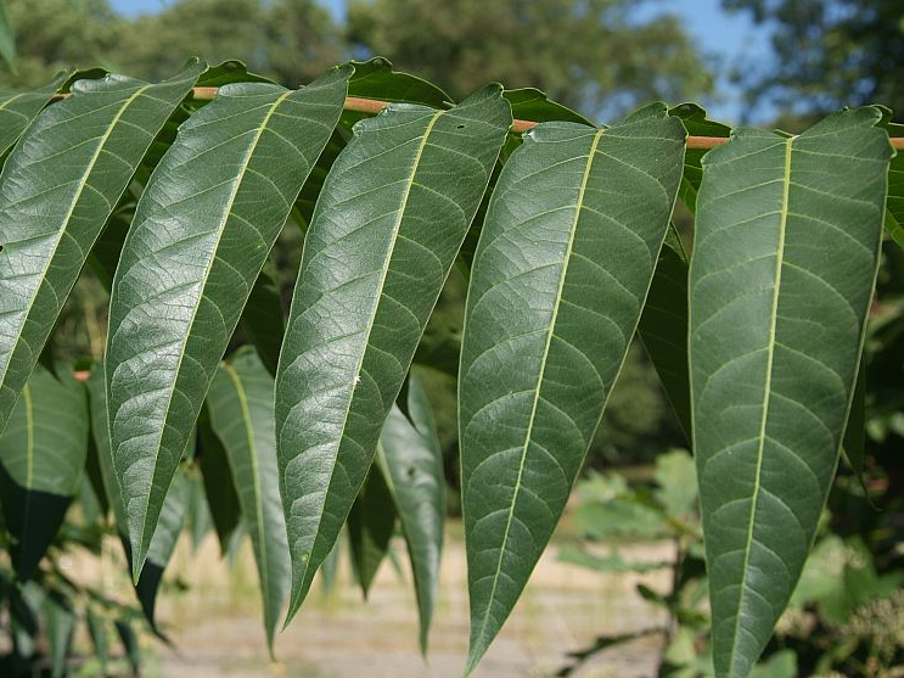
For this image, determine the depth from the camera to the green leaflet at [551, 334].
333 millimeters
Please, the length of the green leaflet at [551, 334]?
120 millimeters
